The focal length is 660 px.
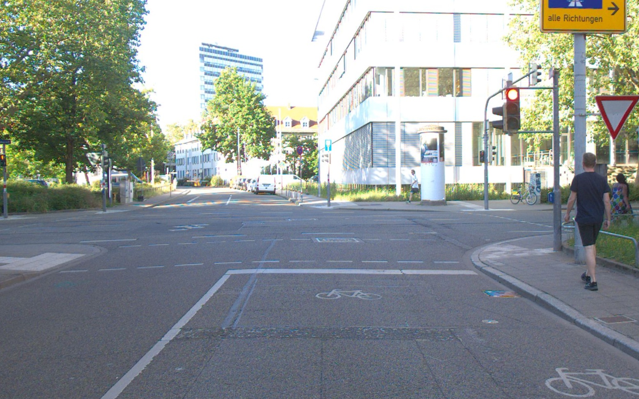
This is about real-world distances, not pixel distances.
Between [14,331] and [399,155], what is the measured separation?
36.7 metres

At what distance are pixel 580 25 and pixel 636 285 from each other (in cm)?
439

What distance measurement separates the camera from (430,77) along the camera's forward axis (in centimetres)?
4714

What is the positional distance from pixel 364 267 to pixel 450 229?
332 inches

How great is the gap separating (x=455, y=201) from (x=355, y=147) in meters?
18.6

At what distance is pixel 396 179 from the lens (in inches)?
1848

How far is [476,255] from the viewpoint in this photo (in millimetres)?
13609

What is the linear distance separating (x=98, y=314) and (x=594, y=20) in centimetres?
884

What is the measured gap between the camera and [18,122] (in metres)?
37.9

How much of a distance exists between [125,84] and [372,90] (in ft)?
57.5

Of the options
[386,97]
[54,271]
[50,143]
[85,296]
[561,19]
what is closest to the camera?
[85,296]

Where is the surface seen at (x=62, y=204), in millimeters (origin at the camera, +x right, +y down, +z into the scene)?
(-13478, 238, 35493)

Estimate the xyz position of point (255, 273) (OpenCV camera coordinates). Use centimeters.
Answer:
(-103, 115, 1088)

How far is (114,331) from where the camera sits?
721cm

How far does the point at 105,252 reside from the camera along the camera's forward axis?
15923mm

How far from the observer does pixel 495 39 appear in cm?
4742

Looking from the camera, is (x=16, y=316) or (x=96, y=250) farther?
(x=96, y=250)

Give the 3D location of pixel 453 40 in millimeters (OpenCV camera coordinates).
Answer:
(9676, -10962, 47189)

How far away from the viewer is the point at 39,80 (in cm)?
3533

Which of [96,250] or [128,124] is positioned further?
[128,124]

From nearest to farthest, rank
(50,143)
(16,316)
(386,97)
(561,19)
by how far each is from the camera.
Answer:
(16,316) → (561,19) → (50,143) → (386,97)

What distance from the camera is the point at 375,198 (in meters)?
40.7

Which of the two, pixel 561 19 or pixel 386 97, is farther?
pixel 386 97
